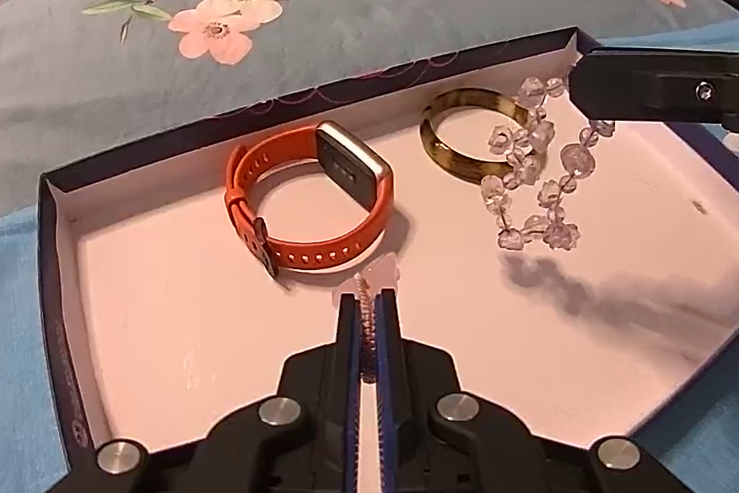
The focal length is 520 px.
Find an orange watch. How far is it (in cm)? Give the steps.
Position in the image: (345, 158)
Edges: (230, 219), (392, 178)
Size in pixels = sqrt((392 - 230)^2 + (219 - 178)^2) = 167 px
Physical size: about 6.5 cm
Depth = focal length * physical size / size in pixels = 520 * 6.5 / 167 = 20.2 cm
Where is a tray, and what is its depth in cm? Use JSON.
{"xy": [167, 325], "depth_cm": 17.9}
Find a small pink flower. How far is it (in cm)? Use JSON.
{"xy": [223, 35], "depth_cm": 42.4}
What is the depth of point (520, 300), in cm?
19.2
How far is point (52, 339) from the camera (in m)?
0.142
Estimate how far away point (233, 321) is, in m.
0.182
